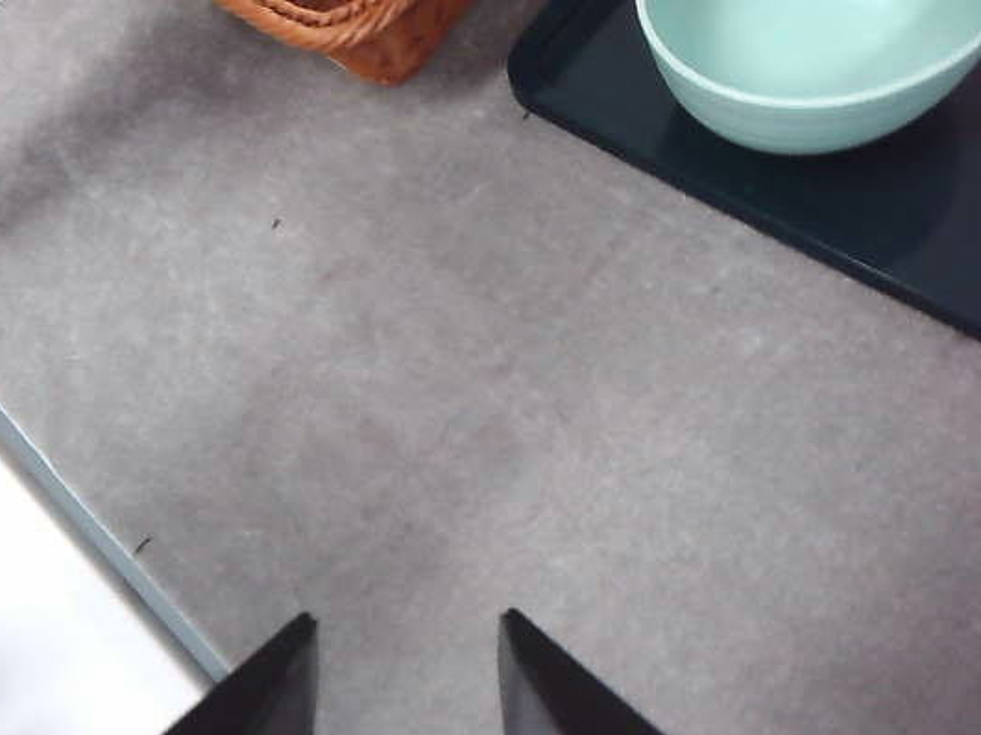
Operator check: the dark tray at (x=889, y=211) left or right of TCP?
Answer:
Pretty sure it's right.
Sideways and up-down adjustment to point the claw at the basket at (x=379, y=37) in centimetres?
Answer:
Approximately 1.1 cm left and 10.3 cm up.
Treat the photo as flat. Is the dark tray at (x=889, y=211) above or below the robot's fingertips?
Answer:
In the photo, the dark tray at (x=889, y=211) is above the robot's fingertips.
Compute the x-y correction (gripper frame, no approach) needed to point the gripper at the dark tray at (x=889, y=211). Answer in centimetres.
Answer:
Move 17.0 cm right and 4.1 cm up.
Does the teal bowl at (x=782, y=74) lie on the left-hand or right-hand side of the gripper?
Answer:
From what I can see, right.
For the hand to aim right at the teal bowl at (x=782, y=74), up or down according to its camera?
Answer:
Nudge it up.
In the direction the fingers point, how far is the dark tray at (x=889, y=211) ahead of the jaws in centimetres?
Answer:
The dark tray at (x=889, y=211): 19.9 cm.
